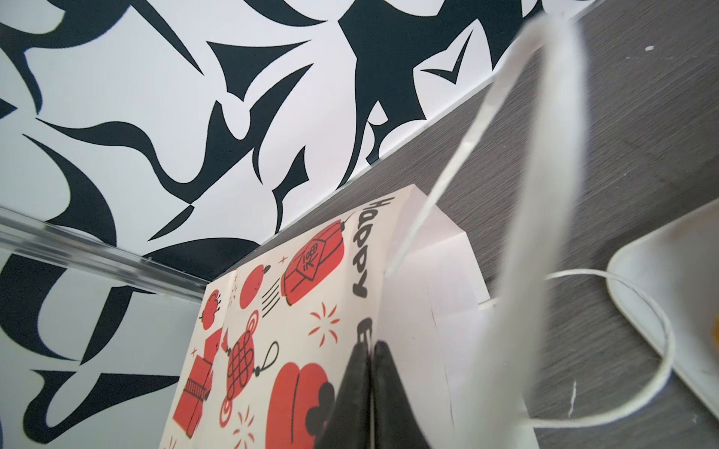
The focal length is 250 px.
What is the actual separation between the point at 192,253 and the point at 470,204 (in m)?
0.487

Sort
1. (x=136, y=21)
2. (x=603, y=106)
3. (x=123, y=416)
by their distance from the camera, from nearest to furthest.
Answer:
(x=136, y=21), (x=603, y=106), (x=123, y=416)

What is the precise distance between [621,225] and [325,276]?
0.264 metres

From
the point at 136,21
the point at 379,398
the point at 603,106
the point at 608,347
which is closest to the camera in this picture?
the point at 379,398

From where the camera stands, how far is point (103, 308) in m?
0.381

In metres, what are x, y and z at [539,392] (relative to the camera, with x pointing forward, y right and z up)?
(0.197, 0.134, -0.131)

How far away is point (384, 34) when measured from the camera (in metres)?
0.330

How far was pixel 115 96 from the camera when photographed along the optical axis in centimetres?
28.5

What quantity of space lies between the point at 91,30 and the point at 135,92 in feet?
0.186

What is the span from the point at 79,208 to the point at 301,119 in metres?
0.333

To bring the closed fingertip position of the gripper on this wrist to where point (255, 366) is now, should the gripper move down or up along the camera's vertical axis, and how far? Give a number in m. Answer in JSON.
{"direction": "down", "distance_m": 0.025}

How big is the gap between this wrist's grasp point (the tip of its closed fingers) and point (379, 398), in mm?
31

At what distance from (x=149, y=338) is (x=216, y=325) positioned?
13.26 inches

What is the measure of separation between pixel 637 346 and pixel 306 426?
23.8 centimetres

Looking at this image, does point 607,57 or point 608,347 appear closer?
point 608,347

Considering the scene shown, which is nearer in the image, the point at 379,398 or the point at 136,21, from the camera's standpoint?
the point at 379,398

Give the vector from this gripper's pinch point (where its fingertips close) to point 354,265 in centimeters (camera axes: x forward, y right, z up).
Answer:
(1.9, -0.5, 3.0)

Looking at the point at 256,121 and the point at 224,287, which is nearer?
the point at 224,287

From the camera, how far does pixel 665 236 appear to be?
0.656 ft

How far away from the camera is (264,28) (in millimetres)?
289

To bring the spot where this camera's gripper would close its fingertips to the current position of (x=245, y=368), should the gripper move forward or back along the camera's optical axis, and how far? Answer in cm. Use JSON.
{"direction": "forward", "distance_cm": 4.9}

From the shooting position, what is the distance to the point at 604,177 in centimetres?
24.5

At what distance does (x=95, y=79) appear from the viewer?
271mm

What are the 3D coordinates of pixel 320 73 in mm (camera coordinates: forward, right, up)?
(337, -65, 178)

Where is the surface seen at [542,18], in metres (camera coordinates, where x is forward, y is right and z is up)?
(0.374, 0.260, 0.274)

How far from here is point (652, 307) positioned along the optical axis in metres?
0.186

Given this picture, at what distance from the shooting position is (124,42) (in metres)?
0.259
